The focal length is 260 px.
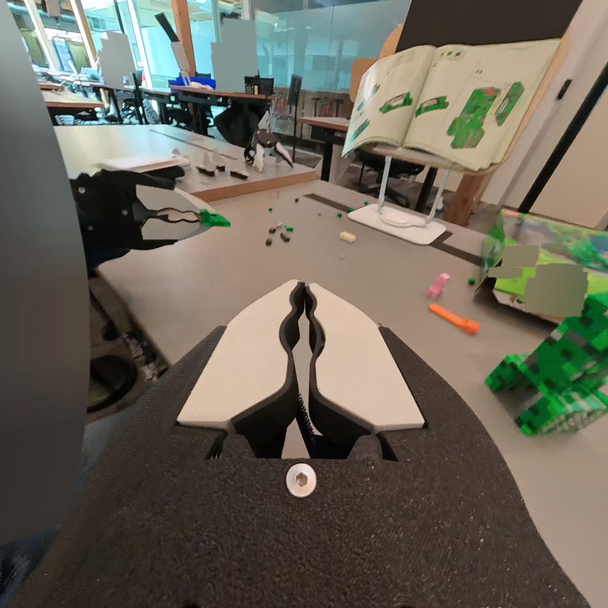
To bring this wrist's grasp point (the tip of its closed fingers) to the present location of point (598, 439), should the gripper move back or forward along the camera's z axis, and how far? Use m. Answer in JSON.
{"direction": "forward", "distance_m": 0.116}

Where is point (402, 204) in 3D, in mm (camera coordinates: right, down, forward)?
(1022, -1029, 2635)

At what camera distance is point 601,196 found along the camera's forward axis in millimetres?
2627

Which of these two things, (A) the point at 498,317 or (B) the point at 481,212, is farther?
(B) the point at 481,212

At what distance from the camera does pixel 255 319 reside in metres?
0.10

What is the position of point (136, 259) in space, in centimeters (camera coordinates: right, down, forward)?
(-29.2, -7.7, 44.4)

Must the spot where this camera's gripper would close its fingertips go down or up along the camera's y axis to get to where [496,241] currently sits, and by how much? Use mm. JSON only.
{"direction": "up", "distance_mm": 110}

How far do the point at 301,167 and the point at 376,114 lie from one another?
0.45 m

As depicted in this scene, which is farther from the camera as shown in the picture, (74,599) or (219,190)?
(219,190)

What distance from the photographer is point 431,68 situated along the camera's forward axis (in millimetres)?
506

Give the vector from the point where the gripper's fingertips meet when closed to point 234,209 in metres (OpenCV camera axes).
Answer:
(-0.180, -0.236, 0.518)

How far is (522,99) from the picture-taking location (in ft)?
1.45

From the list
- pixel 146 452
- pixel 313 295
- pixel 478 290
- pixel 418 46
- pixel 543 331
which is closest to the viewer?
pixel 146 452

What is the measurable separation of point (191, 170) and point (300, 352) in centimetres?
76.2

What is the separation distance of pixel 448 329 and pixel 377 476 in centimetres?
37.6

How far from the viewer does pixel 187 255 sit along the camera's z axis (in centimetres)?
46.9

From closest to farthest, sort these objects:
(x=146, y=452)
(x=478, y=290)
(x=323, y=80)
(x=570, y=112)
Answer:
(x=146, y=452) → (x=478, y=290) → (x=570, y=112) → (x=323, y=80)

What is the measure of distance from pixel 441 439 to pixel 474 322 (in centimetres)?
37.7

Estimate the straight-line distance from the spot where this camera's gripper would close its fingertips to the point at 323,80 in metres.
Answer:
5.44

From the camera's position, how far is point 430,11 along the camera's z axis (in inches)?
19.50

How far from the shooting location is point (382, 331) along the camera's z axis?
93mm

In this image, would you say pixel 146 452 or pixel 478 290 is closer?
pixel 146 452

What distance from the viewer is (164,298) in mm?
372

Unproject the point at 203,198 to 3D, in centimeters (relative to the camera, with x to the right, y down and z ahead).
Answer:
(-26.5, -27.7, 67.1)

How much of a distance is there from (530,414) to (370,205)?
0.64 metres

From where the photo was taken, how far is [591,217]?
272.9 centimetres

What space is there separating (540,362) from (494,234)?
399 mm
